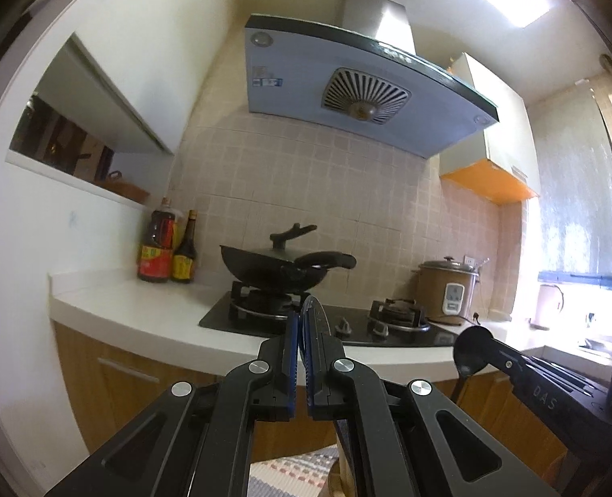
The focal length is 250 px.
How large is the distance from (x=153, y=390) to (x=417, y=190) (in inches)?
48.88

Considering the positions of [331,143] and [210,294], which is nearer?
[210,294]

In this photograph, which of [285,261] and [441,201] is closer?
[285,261]

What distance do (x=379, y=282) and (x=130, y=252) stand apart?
99.0 cm

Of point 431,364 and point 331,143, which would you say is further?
point 331,143

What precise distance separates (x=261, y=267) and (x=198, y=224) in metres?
0.489

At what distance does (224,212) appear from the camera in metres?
0.941

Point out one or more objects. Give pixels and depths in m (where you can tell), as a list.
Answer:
- white counter [141,309]: 0.436 m
- wok [278,268]: 0.565 m
- silver spoon [311,302]

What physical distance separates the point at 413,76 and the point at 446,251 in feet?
2.796

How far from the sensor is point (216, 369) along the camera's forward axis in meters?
0.357

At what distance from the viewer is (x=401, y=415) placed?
6.4 centimetres

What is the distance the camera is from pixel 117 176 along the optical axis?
0.774 meters

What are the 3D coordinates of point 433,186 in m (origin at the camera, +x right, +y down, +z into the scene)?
(0.646, -0.317, 1.110)

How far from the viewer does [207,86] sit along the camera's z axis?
928 mm

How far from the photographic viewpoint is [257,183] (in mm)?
966

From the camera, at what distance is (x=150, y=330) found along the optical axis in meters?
0.346

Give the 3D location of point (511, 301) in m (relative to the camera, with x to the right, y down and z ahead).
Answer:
(1.162, 0.285, 1.009)

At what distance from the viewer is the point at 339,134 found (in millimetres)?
1032
